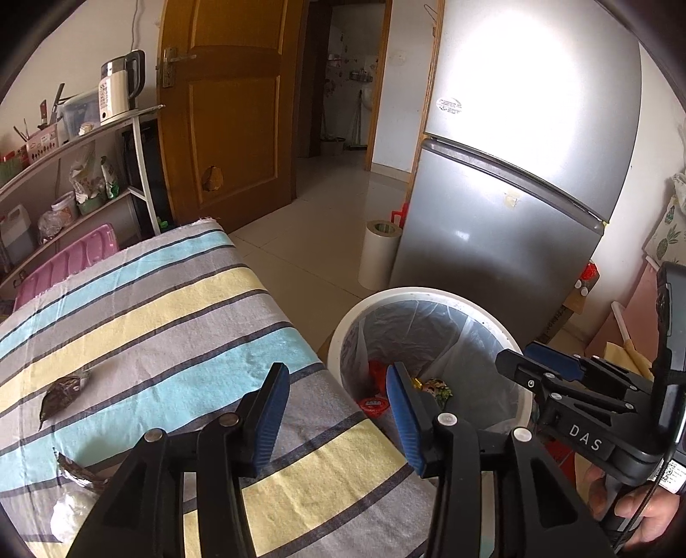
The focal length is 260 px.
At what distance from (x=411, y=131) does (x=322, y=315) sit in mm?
1910

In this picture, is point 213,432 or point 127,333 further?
point 127,333

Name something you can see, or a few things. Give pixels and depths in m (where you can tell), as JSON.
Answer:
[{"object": "desk", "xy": [172, 309], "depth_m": 0.222}, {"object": "dark brown wrapper", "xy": [60, 394]}]

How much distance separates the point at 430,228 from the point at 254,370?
1.849ft

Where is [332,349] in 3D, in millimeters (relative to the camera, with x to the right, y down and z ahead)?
(-7, 49, 261)

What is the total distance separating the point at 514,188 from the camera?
0.430 m

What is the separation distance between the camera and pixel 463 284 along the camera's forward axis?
2.077ft

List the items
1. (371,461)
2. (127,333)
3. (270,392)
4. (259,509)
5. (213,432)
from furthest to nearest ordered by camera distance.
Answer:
(127,333) > (371,461) > (259,509) > (270,392) > (213,432)

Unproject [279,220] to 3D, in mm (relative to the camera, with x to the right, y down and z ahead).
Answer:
(-340, -444, 1403)

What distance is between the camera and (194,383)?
0.171 meters

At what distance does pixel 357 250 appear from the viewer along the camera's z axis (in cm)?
124.9

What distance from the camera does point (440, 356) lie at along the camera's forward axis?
377 millimetres

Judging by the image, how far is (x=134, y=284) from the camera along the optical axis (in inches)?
9.53

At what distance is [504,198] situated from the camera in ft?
1.495

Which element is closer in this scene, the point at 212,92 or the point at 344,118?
the point at 212,92

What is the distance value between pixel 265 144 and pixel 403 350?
1.269m

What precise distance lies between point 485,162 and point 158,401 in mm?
649

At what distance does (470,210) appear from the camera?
0.521m
